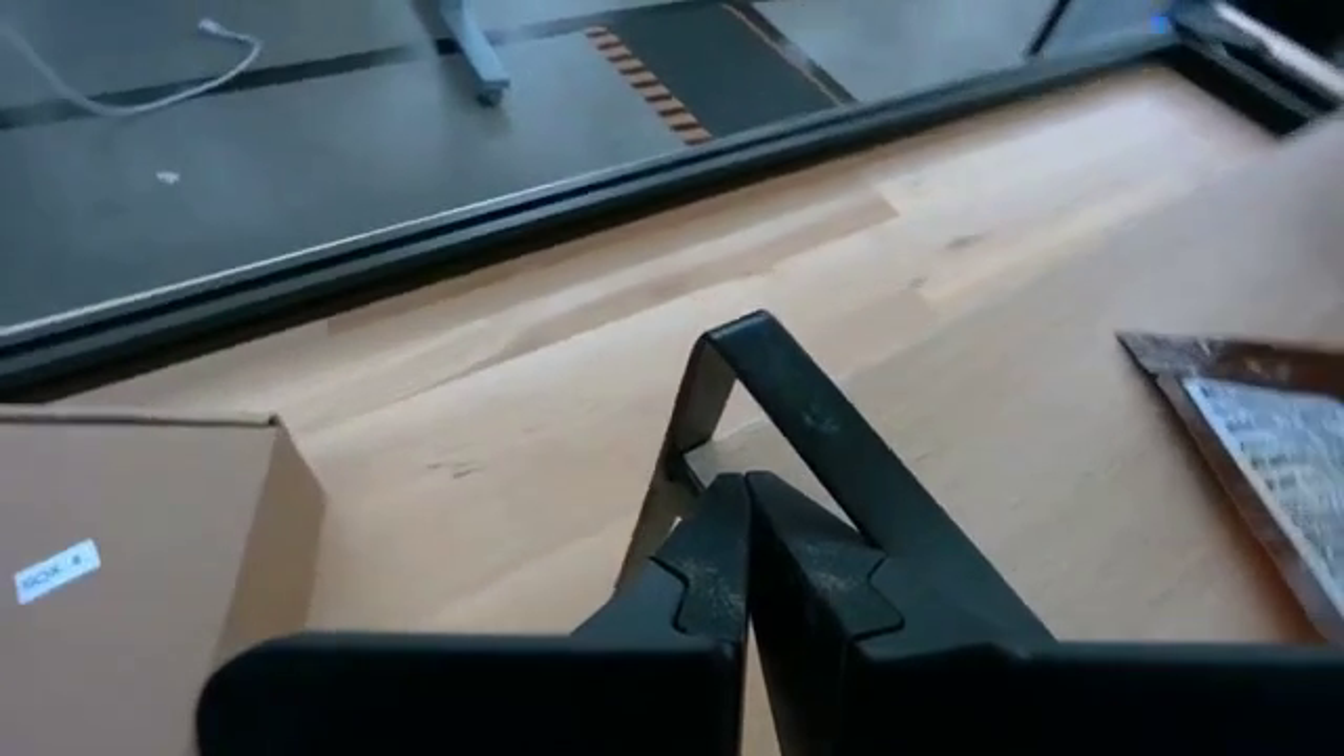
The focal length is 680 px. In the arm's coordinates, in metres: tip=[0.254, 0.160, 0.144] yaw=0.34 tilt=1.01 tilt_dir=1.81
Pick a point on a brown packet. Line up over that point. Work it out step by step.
Brown packet: at (1252, 391)
Going straight down, the gripper lands at: (739, 502)
Offset right in the image ≈ 0.113 m
Offset up in the image ≈ 0.033 m
Image right, in the arm's axes = (cos(yaw), sin(yaw)) = (cos(0.34), sin(0.34)) = (0.943, 0.333)
Image up, in the arm's axes = (-sin(yaw), cos(yaw)) = (-0.333, 0.943)
Move = offset right * image right + offset up * image up = 0.113 * (0.943, 0.333) + 0.033 * (-0.333, 0.943) = (0.096, 0.069) m
Goal = tip + move = (0.254, 0.160) + (0.096, 0.069) = (0.350, 0.229) m
Distance to move = sqrt(0.096^2 + 0.069^2) = 0.118 m
Lined up to begin with (within 0.02 m)? 0.118 >= 0.02, so no
